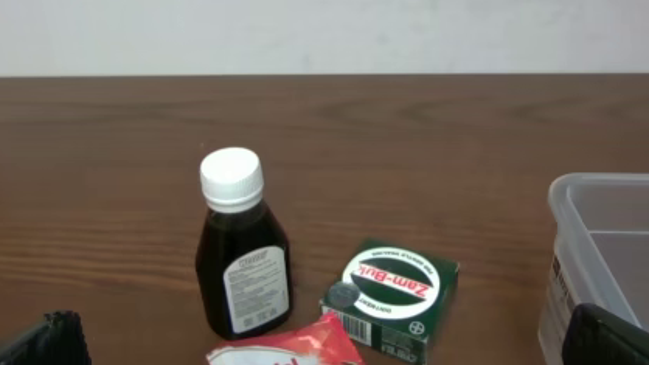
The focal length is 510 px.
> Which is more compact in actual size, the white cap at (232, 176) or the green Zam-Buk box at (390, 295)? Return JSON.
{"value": "white cap"}
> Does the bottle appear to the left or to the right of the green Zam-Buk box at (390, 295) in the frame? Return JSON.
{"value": "left"}
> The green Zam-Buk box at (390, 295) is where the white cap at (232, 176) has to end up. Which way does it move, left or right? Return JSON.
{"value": "right"}
